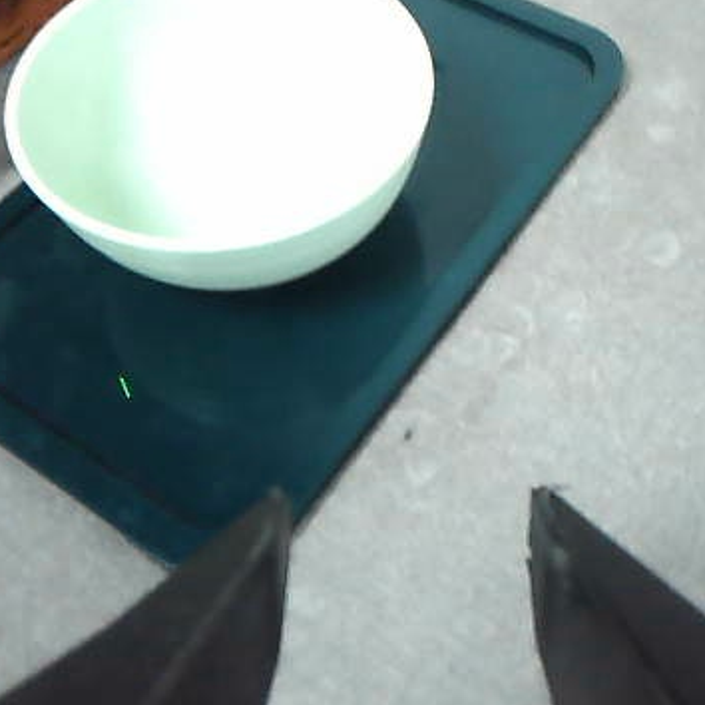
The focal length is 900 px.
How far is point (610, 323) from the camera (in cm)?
31.2
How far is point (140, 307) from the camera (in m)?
0.313
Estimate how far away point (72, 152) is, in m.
0.300
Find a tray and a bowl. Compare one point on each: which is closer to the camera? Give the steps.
Tray: at (160, 401), depth ≈ 29.3 cm
Bowl: at (218, 112), depth ≈ 33.6 cm
Compare the depths: 29.3 < 33.6
Closer to the camera: tray
